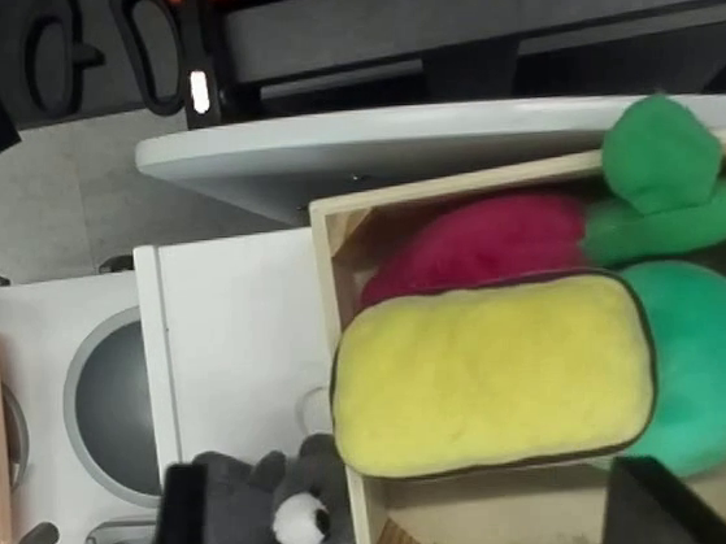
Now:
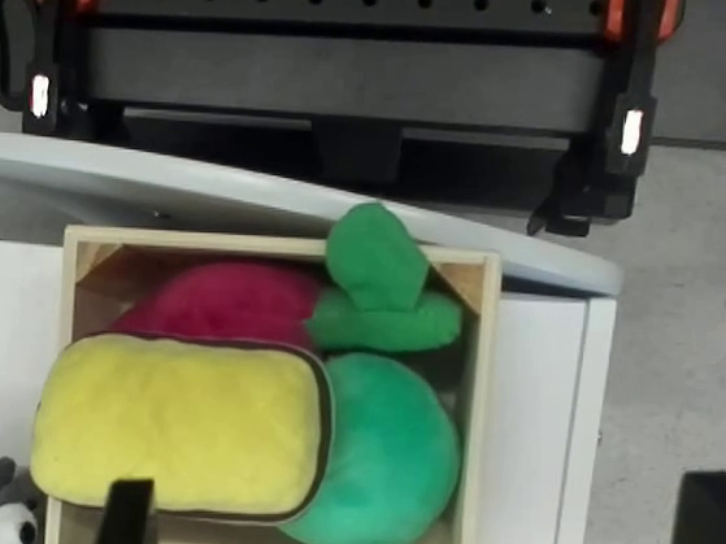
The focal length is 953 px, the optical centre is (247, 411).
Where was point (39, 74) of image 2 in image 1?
[194, 70]
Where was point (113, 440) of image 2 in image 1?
[431, 404]
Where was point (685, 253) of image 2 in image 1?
out of view
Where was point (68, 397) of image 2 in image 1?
[372, 371]
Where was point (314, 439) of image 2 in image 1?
[645, 357]
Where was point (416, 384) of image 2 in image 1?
[719, 281]
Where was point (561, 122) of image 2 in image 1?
out of view
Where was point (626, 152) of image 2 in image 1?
out of view
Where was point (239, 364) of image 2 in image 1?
[547, 296]
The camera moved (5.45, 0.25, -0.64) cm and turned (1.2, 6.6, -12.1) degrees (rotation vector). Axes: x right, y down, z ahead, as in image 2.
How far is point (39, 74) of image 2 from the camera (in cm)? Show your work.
Match in image 1: (194, 70)
Lens distortion: small
Corrected for the turn = (194, 70) rotated by (-1.2, -6.6, 12.1) degrees = (156, 74)
Disparity in x = 156 - 39 = 117 px
Pixels from centre = 156 - 247 = -91 px
Depth = (focal length * move right - pixels from centre * move ahead) / disparity = (953 * 5.45 - (-91) * (-0.64)) / 117 = (5193.85 - 58.24) / 117 = 5135.61 / 117 = 43.9 cm
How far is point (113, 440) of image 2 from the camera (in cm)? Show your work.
Match in image 1: (431, 404)
Lens distortion: small
Corrected for the turn = (431, 404) rotated by (-1.2, -6.6, 12.1) degrees = (315, 450)
Disparity in x = 315 - 113 = 202 px
Pixels from centre = 315 - 247 = 68 px
Depth = (focal length * move right - pixels from centre * move ahead) / disparity = (953 * 5.45 - 68 * (-0.64)) / 202 = (5193.85 - (-43.52)) / 202 = 5237.37 / 202 = 25.9 cm
